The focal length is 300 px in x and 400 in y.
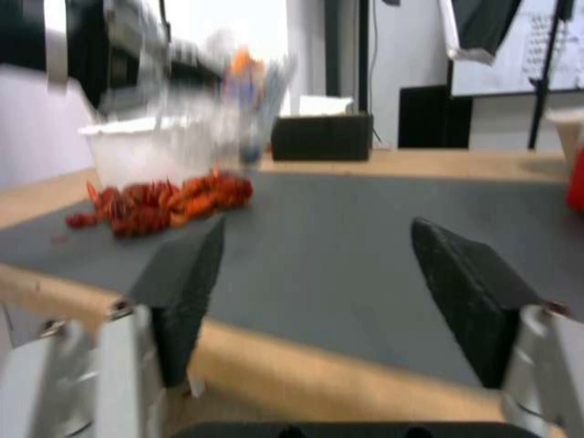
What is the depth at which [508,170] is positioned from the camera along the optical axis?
1.677ft

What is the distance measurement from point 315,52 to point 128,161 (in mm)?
679

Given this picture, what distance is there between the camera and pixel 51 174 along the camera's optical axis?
857 millimetres

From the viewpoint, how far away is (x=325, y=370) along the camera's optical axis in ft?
0.555

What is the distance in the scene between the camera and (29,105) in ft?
2.746

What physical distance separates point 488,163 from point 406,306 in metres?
0.470

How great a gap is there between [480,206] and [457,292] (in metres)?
0.323

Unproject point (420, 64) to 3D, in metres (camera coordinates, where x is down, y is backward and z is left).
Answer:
(-0.958, -2.397, -1.059)

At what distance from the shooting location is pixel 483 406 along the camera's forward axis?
0.142m

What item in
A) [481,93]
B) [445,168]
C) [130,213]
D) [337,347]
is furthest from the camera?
[481,93]

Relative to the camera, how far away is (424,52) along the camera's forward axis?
2.361 m

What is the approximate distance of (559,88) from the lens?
2.021 m

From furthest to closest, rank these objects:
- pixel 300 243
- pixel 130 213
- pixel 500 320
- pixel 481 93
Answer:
pixel 481 93
pixel 130 213
pixel 300 243
pixel 500 320

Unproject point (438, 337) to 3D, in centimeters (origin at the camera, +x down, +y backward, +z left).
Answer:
(5.5, -18.2, -9.1)

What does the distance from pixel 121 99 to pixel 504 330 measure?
0.982ft

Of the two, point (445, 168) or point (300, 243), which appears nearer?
point (300, 243)

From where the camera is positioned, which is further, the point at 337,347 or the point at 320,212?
the point at 320,212

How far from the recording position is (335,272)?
0.258 m

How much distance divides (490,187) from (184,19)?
2.947ft

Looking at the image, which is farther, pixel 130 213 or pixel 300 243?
pixel 130 213

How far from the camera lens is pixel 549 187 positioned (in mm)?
411

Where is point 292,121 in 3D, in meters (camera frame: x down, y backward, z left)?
(-0.169, -0.671, -0.003)

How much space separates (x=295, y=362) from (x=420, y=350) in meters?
0.074
